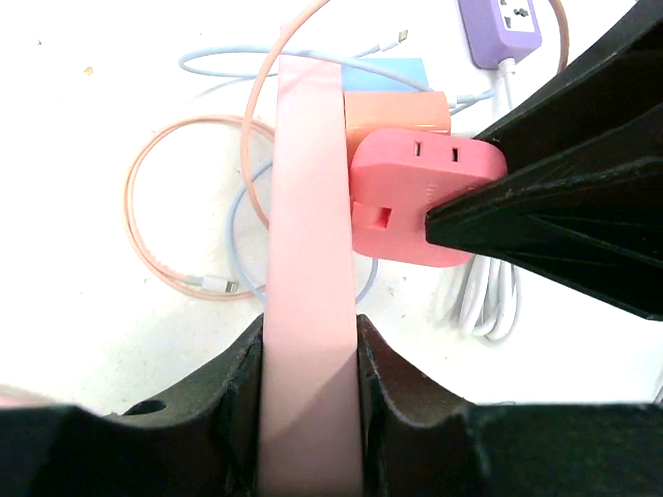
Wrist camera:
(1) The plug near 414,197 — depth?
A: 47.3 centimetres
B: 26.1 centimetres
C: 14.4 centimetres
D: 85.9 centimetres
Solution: C
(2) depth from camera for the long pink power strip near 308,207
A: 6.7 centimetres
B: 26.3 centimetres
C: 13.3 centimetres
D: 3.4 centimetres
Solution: C
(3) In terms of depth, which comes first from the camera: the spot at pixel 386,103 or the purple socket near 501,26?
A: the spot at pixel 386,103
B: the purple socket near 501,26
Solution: A
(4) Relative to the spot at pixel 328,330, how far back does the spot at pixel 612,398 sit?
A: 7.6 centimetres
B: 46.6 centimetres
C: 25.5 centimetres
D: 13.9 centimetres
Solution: C
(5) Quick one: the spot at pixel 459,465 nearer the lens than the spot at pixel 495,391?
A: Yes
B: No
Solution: A
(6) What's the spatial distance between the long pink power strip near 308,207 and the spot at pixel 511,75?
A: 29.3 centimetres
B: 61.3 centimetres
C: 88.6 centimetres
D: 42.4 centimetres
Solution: A
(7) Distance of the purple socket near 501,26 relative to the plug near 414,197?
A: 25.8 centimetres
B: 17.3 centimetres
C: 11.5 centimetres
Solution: A
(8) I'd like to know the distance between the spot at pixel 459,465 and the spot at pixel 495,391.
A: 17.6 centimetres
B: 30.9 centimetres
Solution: B
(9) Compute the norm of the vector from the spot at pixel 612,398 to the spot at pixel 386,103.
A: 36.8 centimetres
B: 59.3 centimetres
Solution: A
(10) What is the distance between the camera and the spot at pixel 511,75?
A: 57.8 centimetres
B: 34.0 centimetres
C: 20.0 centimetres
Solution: B
